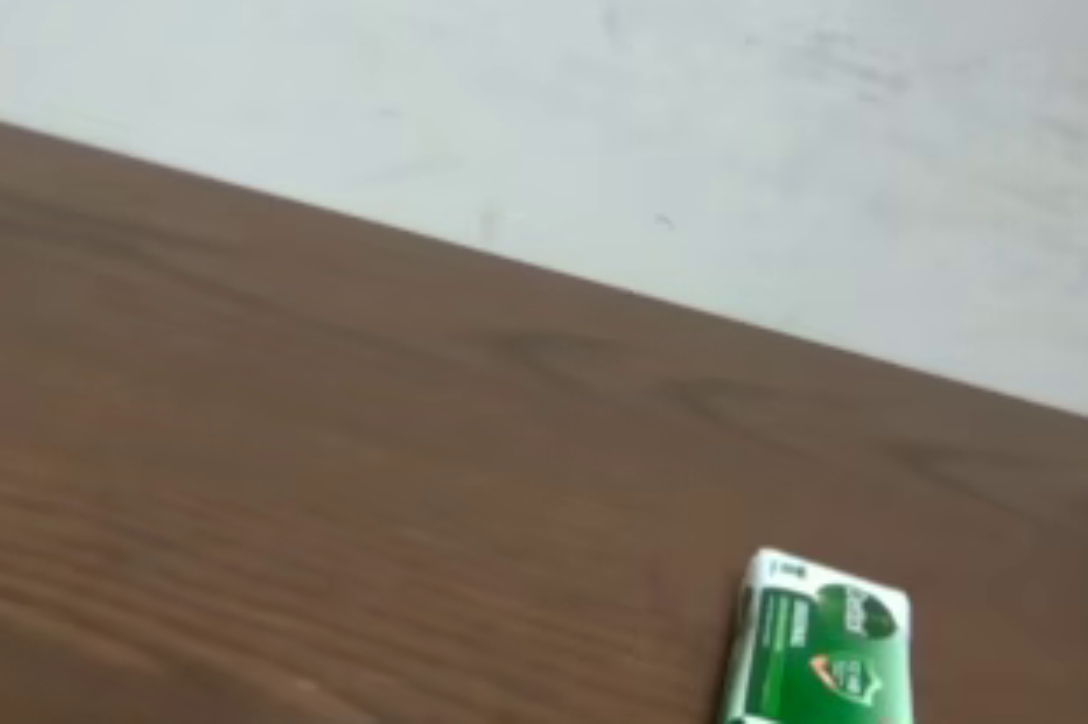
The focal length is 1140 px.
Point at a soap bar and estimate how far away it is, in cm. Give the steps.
Position in the image: (813, 718)
Edges: (733, 665), (912, 701)
Apparent size = √((912 − 733)² + (701 − 665)²) = 183 px
Actual size ≈ 5.6 cm
Distance = focal length × actual size / apparent size = 1140 × 5.6 / 183 = 34.9 cm
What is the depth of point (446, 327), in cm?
53.8
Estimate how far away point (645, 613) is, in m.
0.394
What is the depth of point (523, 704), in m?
0.345
